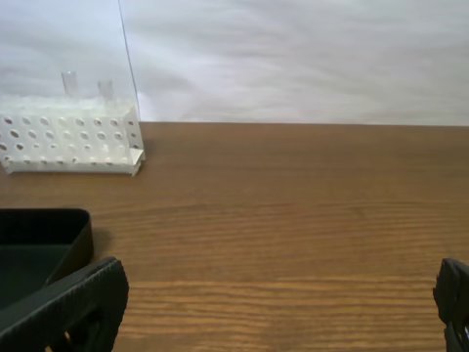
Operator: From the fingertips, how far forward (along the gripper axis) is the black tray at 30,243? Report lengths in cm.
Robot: 14.7
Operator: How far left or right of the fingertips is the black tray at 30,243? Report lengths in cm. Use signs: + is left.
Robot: 26.6
